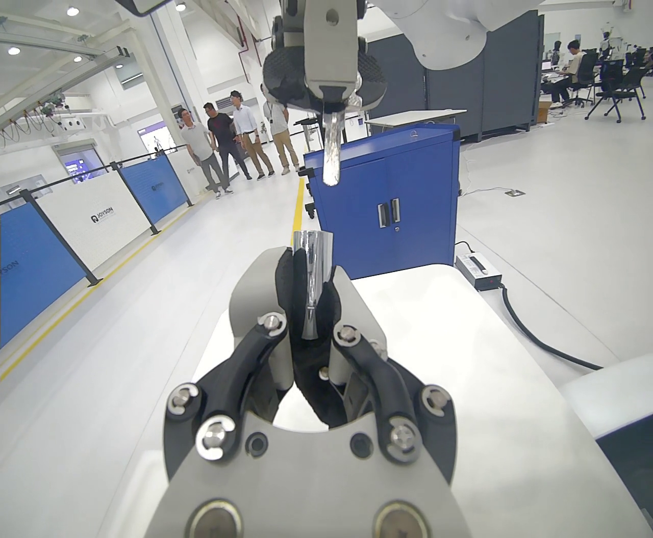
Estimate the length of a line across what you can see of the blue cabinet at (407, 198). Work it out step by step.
True span: about 61.7 cm
Edge pixels: (316, 212), (458, 191)
Span in the image = sqrt((458 - 316)^2 + (212 - 191)^2) = 144 px
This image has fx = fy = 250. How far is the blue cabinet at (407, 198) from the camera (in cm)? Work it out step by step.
Distance = focal length * true span / span in the image = 250 * 61.7 / 144 = 107.1 cm
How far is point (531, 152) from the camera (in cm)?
271.9
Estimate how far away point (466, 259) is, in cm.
140.7
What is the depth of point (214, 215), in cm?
385.2
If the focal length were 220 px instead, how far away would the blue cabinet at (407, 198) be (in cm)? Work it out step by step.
Distance = focal length * true span / span in the image = 220 * 61.7 / 144 = 94.3 cm
